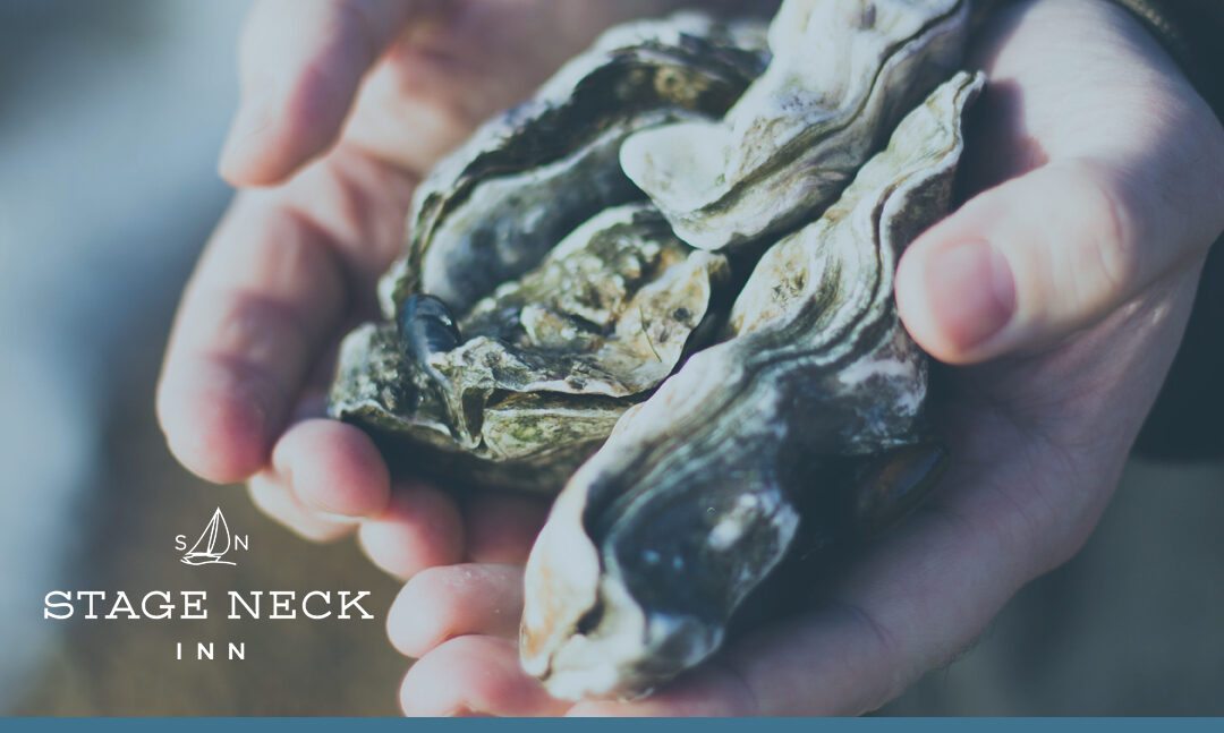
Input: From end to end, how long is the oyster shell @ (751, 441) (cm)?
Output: It's 11.5 cm long.
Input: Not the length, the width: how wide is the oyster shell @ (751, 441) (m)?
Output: Something like 0.038 m.
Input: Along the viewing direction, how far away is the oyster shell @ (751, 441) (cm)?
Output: It's 18.8 cm away.
